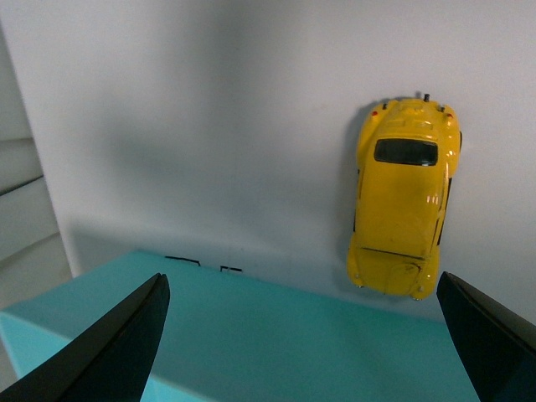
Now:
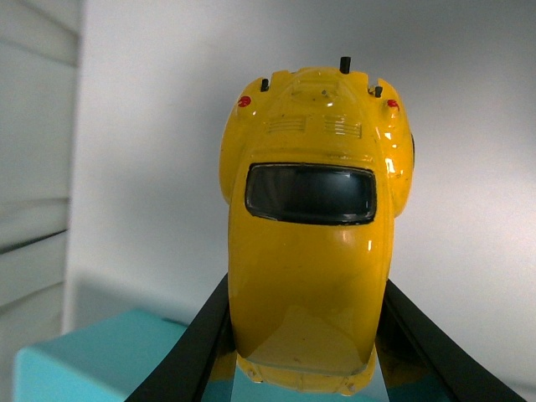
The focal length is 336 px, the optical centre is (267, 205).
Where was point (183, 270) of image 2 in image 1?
[175, 200]
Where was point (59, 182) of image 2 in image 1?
[20, 119]
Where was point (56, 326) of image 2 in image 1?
[67, 272]
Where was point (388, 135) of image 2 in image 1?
moved
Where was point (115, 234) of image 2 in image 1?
[95, 171]
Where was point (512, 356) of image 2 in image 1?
out of view
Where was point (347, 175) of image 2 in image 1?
moved
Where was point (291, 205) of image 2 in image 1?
moved
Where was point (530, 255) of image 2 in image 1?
out of view
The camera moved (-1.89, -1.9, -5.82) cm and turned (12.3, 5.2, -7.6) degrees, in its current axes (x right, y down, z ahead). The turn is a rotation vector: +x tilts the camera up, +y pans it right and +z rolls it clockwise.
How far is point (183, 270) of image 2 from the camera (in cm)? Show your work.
In image 1: (175, 200)
Lens distortion: small
With the camera's turn undone = (175, 200) rotated by (-12.3, -5.2, 7.6) degrees = (136, 259)
Shift in x = 136 - 183 = -47 px
Pixels from centre = 136 - 267 = -131 px
Depth = (focal length * move right - pixels from centre * move ahead) / shift = (336 * (-1.89) - (-131) * (-5.82)) / (-47) = (-635.04 - 762.42) / (-47) = -1397.46 / (-47) = 29.7 cm
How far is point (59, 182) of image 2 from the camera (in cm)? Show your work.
In image 1: (20, 119)
Lens distortion: small
With the camera's turn undone = (20, 119) rotated by (-12.3, -5.2, 7.6) degrees = (-9, 155)
Shift in x = -9 - 59 = -68 px
Pixels from centre = -9 - 267 = -276 px
Depth = (focal length * move right - pixels from centre * move ahead) / shift = (336 * (-1.89) - (-276) * (-5.82)) / (-68) = (-635.04 - 1606.32) / (-68) = -2241.36 / (-68) = 33.0 cm
